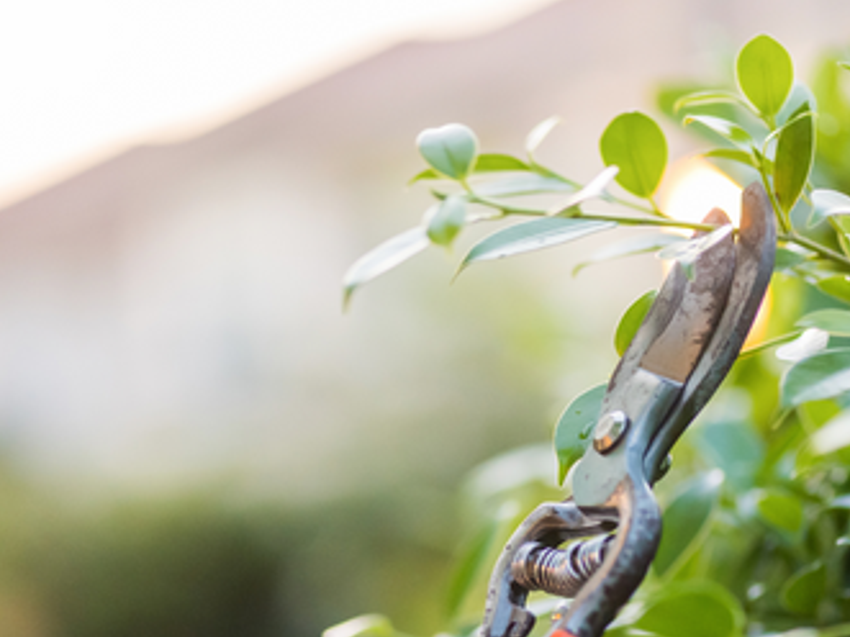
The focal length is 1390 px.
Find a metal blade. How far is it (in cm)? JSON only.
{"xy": [730, 319], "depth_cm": 34.9}
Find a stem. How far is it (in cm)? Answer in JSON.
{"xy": [597, 217], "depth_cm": 34.0}
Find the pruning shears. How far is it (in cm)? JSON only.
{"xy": [625, 461], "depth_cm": 35.4}
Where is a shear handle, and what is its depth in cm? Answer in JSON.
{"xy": [599, 602], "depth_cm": 32.4}
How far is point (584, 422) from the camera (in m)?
0.35
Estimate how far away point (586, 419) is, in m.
0.35
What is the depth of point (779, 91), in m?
0.35
